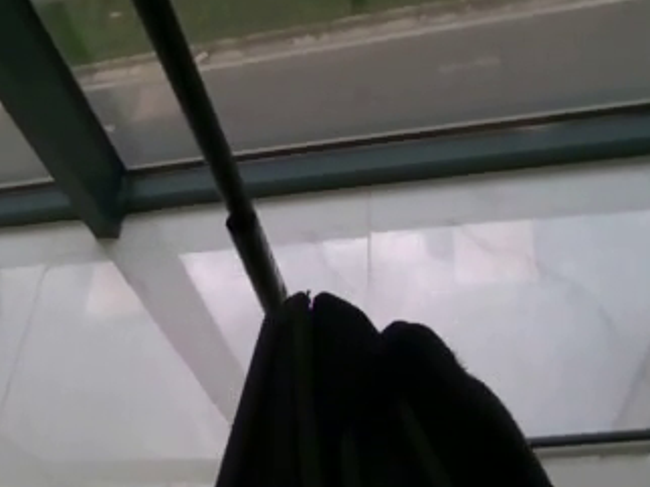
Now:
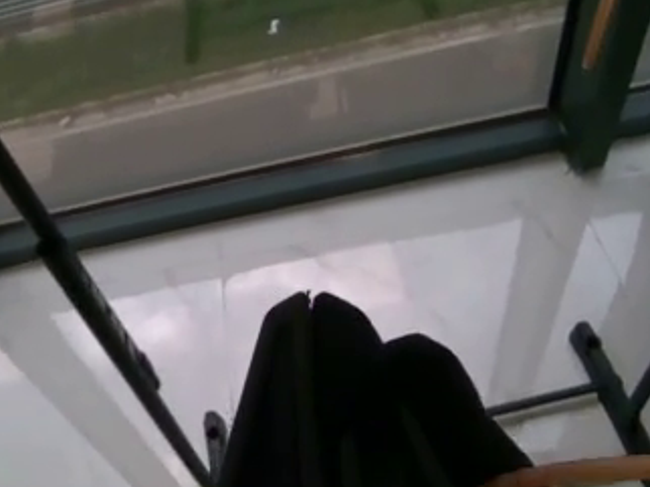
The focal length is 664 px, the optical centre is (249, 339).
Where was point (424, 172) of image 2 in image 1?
[611, 152]
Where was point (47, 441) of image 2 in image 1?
[175, 393]
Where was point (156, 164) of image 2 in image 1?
[313, 118]
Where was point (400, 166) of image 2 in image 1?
[584, 143]
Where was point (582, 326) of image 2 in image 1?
out of view
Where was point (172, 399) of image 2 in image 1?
hidden
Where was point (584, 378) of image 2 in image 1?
out of view
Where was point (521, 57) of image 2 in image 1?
out of view
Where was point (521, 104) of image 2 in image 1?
out of view
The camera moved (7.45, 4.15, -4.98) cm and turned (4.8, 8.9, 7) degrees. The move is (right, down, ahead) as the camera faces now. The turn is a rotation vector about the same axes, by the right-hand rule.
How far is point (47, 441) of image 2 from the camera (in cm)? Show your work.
Same point in image 1: (175, 393)
Lens distortion: small
Without the rotation = (175, 393) rotated by (-4.8, -8.9, -7) degrees = (78, 467)
Disparity in x = 78 - 47 = 31 px
Pixels from centre = 78 - 249 = -171 px
Depth = (focal length * move right - pixels from centre * move ahead) / disparity = (664 * 7.45 - (-171) * (-4.98)) / 31 = (4946.8 - 851.58) / 31 = 4095.22 / 31 = 132.1 cm
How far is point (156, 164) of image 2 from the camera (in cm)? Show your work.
Same point in image 1: (313, 118)
Lens distortion: small
Without the rotation = (313, 118) rotated by (-4.8, -8.9, -7) degrees = (186, 178)
Disparity in x = 186 - 156 = 30 px
Pixels from centre = 186 - 249 = -63 px
Depth = (focal length * move right - pixels from centre * move ahead) / disparity = (664 * 7.45 - (-63) * (-4.98)) / 30 = (4946.8 - 313.74) / 30 = 4633.06 / 30 = 154.4 cm
